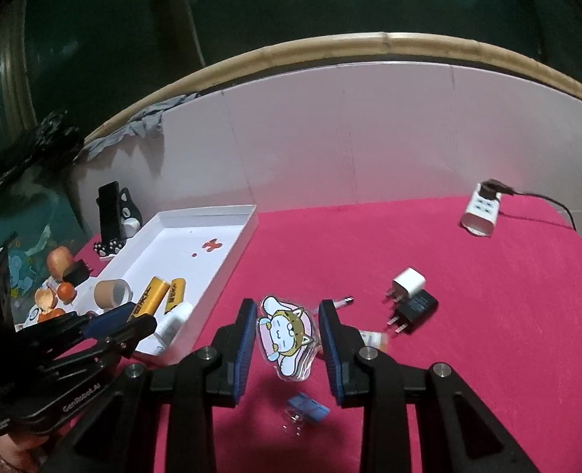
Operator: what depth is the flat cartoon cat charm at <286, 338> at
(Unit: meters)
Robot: 0.111 m
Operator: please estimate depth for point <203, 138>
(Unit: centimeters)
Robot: 42.1 cm
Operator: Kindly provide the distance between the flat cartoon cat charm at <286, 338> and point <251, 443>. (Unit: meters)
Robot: 0.148 m
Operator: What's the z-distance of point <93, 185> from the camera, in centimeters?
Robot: 51.9 cm
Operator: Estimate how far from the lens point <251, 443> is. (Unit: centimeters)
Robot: 16.2 cm
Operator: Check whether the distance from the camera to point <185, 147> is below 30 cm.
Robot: no
